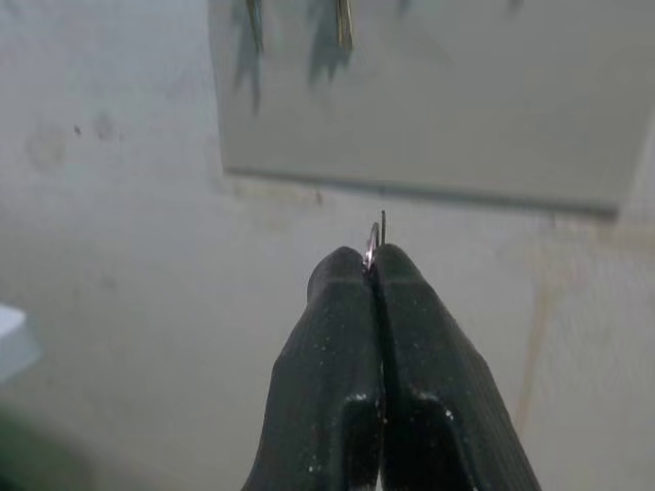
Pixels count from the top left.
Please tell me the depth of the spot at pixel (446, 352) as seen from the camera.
approx. 0.063 meters
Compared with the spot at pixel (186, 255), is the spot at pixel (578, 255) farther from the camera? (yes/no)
no
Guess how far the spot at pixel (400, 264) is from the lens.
approx. 0.085 meters
